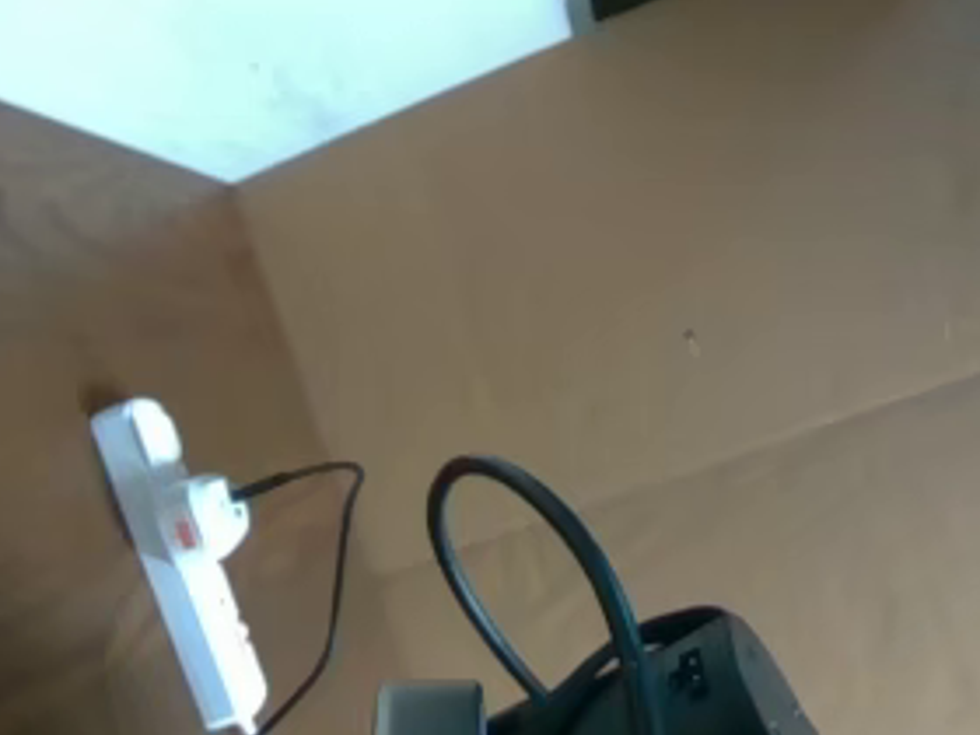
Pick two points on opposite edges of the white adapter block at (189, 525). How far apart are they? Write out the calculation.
Physical span ≈ 21.0 cm
Edges: (140, 400), (260, 706)
Apparent span = sqrt((260 - 140)^2 + (706 - 400)^2) = 329 px
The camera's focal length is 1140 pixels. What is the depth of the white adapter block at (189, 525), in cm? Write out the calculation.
Depth = focal length * physical span / apparent span = 1140 * 21.0 / 329 = 72.8 cm
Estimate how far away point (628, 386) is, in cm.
106.7
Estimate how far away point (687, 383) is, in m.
1.055
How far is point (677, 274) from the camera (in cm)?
105.1
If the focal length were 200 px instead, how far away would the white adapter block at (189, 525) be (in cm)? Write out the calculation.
Depth = focal length * physical span / apparent span = 200 * 21.0 / 329 = 12.8 cm
